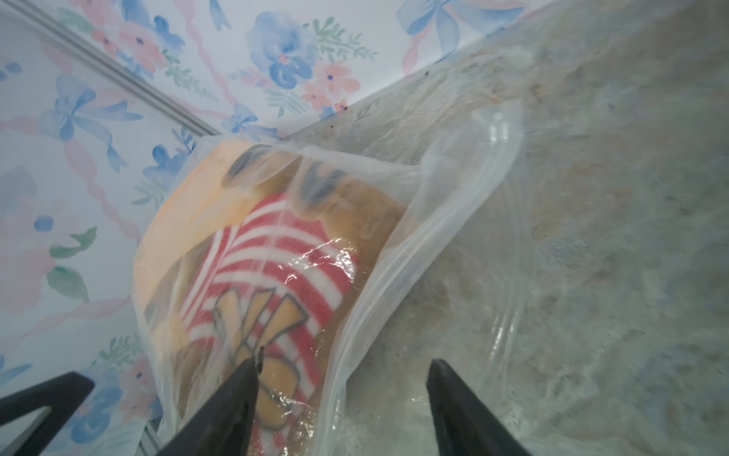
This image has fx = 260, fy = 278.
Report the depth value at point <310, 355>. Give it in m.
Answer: 0.214
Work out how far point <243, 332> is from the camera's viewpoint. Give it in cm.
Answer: 23.6
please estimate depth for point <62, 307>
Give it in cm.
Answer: 53.0
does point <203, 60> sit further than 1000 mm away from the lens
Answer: no
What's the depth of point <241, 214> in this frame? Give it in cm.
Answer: 30.9
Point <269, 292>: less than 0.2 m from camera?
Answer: no
